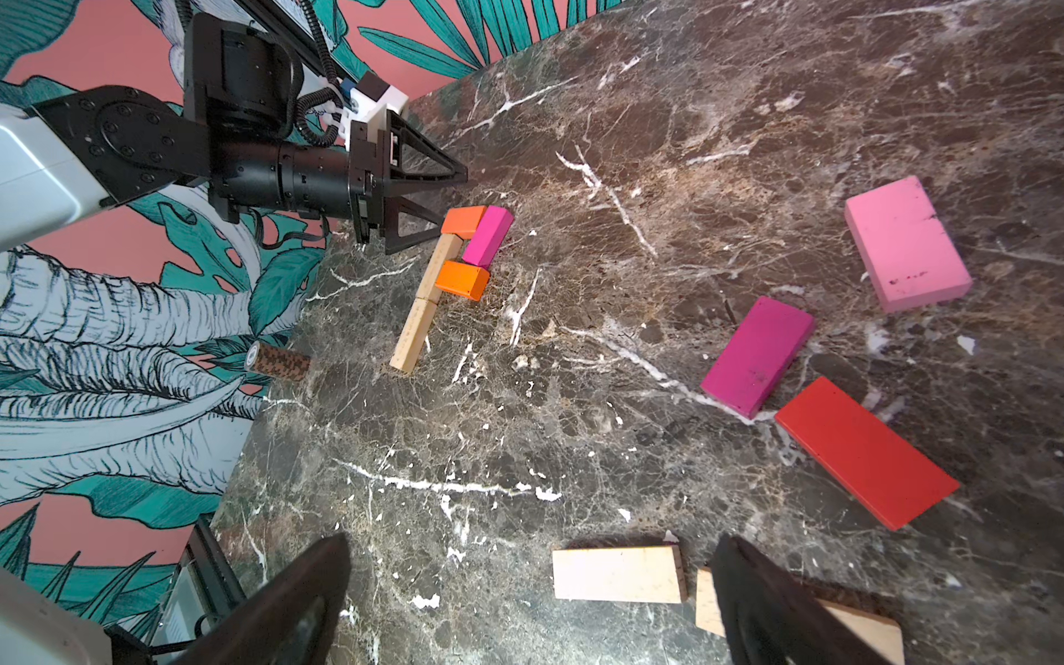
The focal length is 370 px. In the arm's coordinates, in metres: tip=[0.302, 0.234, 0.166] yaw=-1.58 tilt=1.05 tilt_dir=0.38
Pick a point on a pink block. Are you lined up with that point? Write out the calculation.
Pink block: pixel (917, 271)
Where the gripper would land if lowered vertically: (679, 550)
Offset right in the picture ≈ 0.133 m
Offset up in the picture ≈ 0.111 m
Picture right, in the arm's axes = (cos(yaw), sin(yaw)) = (cos(-1.58), sin(-1.58)) = (-0.009, -1.000)
Picture up, in the arm's axes = (-sin(yaw), cos(yaw)) = (1.000, -0.009)
Move = offset right · picture right + offset up · picture up = 0.133 · (-0.009, -1.000) + 0.111 · (1.000, -0.009) = (0.110, -0.134) m
Target = tip + move = (0.302, 0.234) + (0.110, -0.134) = (0.412, 0.100) m
Distance to move = √(0.110² + (-0.134)²) = 0.173 m
Lined up (within 0.02 m)? 0.173 ≥ 0.02, so no
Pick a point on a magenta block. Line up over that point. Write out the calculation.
Magenta block: pixel (496, 220)
Where the gripper would land if lowered vertically: (679, 550)
Offset right in the picture ≈ -0.125 m
Offset up in the picture ≈ 0.272 m
Picture right, in the arm's axes = (cos(yaw), sin(yaw)) = (cos(-1.58), sin(-1.58)) = (-0.009, -1.000)
Picture up, in the arm's axes = (-sin(yaw), cos(yaw)) = (1.000, -0.009)
Move = offset right · picture right + offset up · picture up = -0.125 · (-0.009, -1.000) + 0.272 · (1.000, -0.009) = (0.273, 0.123) m
Target = tip + move = (0.302, 0.234) + (0.273, 0.123) = (0.575, 0.357) m
Distance to move = √(0.273² + 0.123²) = 0.299 m
Lined up to begin with (within 0.02 m)? 0.299 ≥ 0.02, so no
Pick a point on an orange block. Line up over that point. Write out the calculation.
Orange block: pixel (463, 280)
Where the gripper would land if lowered vertically: (679, 550)
Offset right in the picture ≈ -0.166 m
Offset up in the picture ≈ 0.221 m
Picture right, in the arm's axes = (cos(yaw), sin(yaw)) = (cos(-1.58), sin(-1.58)) = (-0.009, -1.000)
Picture up, in the arm's axes = (-sin(yaw), cos(yaw)) = (1.000, -0.009)
Move = offset right · picture right + offset up · picture up = -0.166 · (-0.009, -1.000) + 0.221 · (1.000, -0.009) = (0.222, 0.164) m
Target = tip + move = (0.302, 0.234) + (0.222, 0.164) = (0.524, 0.398) m
Distance to move = √(0.222² + 0.164²) = 0.276 m
Lined up to begin with (within 0.02 m)? 0.276 ≥ 0.02, so no
